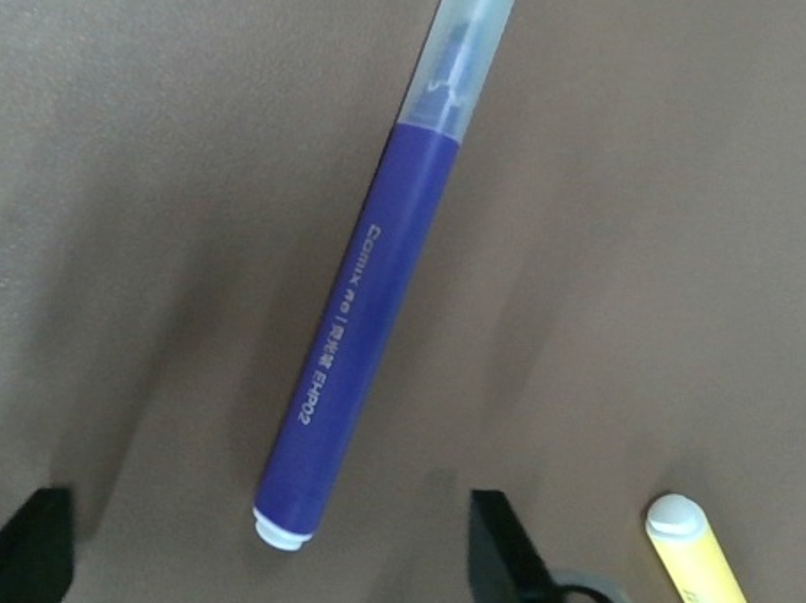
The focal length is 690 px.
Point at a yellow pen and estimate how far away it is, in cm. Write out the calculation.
Pixel: (679, 531)
Edge pixels: (671, 574), (720, 550)
Apparent size = √((720 - 671)² + (574 - 550)²) = 55 px
True size ≈ 1.4 cm
Distance = focal length × true size / apparent size = 690 × 1.4 / 55 = 17.6 cm
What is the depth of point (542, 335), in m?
0.173
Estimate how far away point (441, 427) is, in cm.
16.9
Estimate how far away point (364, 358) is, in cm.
15.1
